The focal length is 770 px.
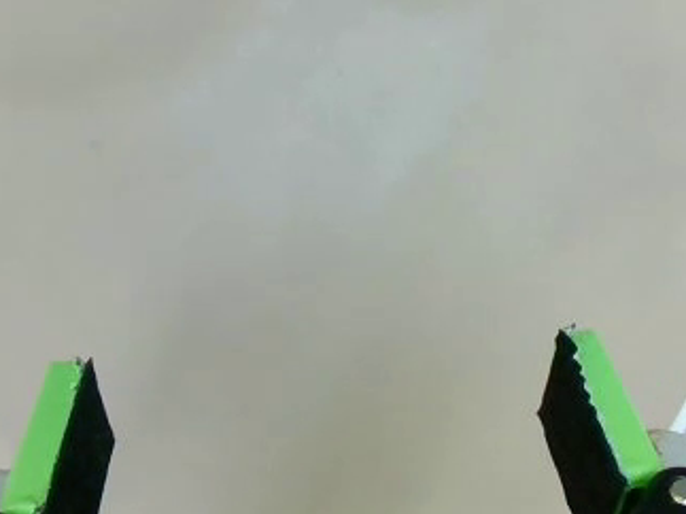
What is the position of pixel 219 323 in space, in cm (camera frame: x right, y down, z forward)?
(-6.0, 3.3, 37.6)

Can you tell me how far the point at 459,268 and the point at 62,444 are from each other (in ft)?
0.942

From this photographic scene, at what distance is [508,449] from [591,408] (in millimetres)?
292

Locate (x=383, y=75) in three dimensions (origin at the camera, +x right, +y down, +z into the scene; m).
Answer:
(0.020, -0.088, 0.368)

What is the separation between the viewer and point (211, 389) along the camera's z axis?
379 mm

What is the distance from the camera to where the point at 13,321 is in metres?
0.372

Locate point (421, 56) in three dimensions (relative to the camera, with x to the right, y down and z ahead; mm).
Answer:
(39, -98, 368)

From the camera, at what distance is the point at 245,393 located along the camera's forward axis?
380 mm

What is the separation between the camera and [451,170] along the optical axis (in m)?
0.374

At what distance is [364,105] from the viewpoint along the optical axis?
0.369 m

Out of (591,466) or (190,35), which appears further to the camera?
(190,35)

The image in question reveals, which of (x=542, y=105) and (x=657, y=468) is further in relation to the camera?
(x=542, y=105)

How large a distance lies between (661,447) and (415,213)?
274mm

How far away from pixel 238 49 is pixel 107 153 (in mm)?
83

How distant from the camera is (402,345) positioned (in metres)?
0.382

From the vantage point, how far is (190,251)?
0.372 meters

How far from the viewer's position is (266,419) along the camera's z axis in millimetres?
382

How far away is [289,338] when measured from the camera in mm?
379

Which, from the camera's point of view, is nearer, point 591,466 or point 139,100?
point 591,466

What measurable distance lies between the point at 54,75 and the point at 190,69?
0.231 ft

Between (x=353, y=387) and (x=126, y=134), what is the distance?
16.9 centimetres
